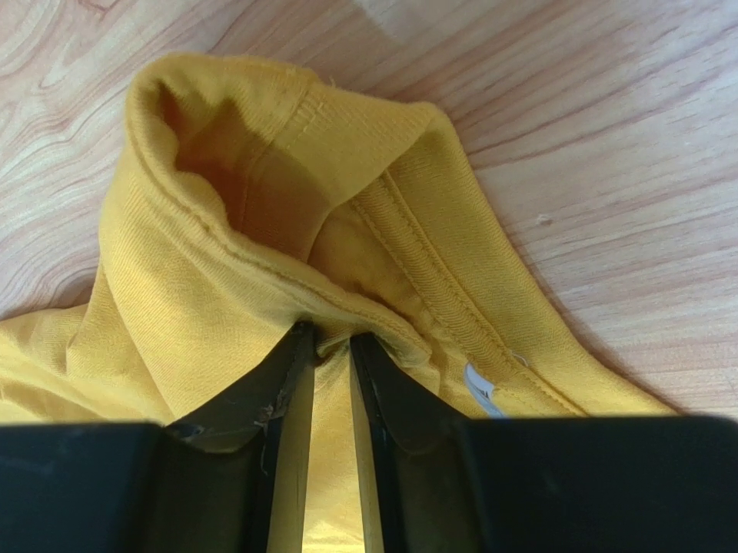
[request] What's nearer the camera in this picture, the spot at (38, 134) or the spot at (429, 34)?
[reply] the spot at (429, 34)
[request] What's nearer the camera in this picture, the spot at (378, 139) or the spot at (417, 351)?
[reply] the spot at (378, 139)
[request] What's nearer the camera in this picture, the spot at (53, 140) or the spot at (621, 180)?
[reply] the spot at (621, 180)
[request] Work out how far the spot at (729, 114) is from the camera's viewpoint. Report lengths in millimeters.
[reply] 83 mm
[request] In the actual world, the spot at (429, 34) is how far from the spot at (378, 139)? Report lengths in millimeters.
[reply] 21 mm
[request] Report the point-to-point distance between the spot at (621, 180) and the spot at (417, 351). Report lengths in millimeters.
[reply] 62 mm
